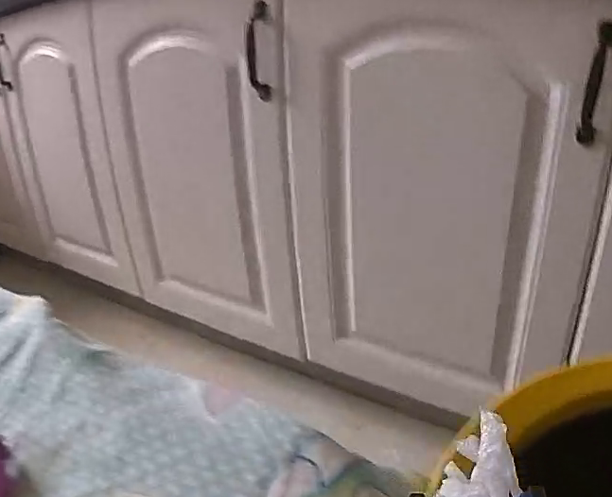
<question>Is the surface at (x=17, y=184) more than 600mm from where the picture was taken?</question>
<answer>yes</answer>
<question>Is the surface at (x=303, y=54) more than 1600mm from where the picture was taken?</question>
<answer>no</answer>
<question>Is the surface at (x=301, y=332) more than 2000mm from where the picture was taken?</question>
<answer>no</answer>
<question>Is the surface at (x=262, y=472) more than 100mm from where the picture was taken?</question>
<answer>yes</answer>
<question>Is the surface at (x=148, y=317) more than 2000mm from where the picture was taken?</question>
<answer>no</answer>
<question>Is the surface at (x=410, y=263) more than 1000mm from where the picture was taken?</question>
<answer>no</answer>
